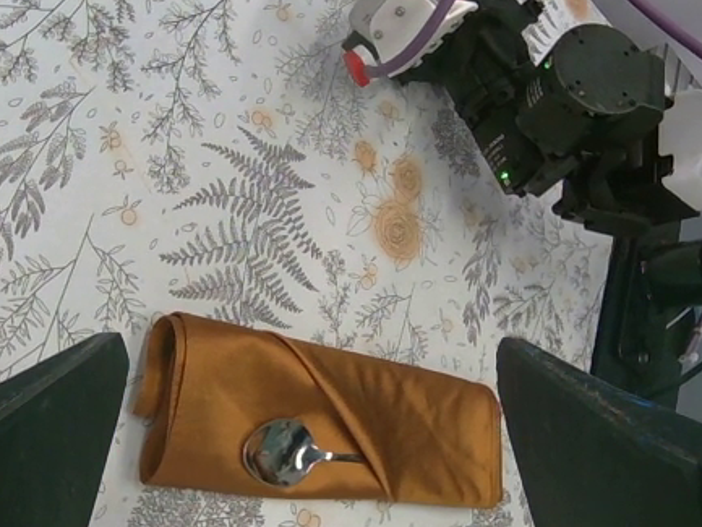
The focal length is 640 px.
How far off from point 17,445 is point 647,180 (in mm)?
403

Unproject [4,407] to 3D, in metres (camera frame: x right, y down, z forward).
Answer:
(-0.053, 0.022, 0.093)

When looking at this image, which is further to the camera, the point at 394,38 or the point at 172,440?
the point at 394,38

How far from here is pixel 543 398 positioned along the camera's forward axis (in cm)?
12.2

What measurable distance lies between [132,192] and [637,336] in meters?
0.475

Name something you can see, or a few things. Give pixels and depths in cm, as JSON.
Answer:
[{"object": "narrow rust-orange case", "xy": [409, 422], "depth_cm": 39.8}]

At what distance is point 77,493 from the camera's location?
0.387 ft

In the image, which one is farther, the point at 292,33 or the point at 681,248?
the point at 681,248

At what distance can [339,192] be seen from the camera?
16.46 inches

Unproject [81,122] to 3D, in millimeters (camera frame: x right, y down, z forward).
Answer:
(-139, -73, 321)

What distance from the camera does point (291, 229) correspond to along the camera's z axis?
0.390 meters

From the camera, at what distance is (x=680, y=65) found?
2.501ft

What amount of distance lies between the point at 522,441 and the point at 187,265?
0.248m

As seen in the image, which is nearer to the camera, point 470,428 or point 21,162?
point 21,162

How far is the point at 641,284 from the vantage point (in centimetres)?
60.9

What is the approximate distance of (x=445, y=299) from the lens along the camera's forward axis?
0.462 meters

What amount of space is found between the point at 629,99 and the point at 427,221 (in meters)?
0.157

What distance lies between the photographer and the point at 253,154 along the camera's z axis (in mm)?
382
